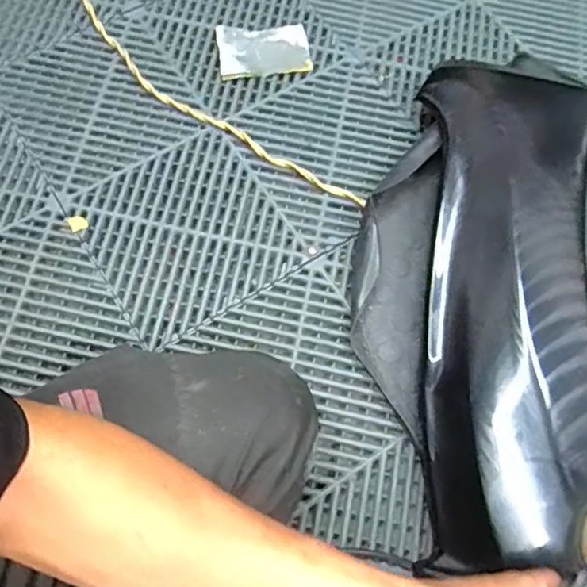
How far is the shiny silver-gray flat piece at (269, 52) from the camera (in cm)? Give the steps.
Opposite edges: (218, 54), (309, 45)
Real size ≈ 11.2 cm
Apparent size = sqrt((309 - 218)^2 + (54 - 45)^2) = 91 px
Focal length ≈ 590 px
Depth = focal length * real size / apparent size = 590 * 11.2 / 91 = 72.6 cm
